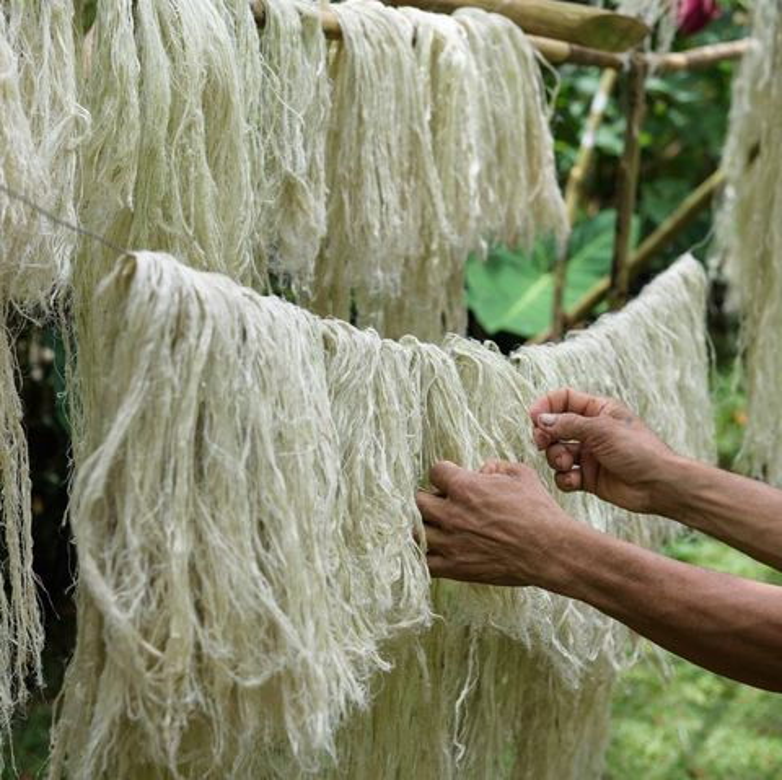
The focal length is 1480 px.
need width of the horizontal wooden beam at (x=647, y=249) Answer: 0.04 m
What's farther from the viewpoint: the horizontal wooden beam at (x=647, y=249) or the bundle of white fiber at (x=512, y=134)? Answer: the horizontal wooden beam
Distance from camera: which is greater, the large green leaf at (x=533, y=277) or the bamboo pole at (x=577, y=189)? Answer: the large green leaf
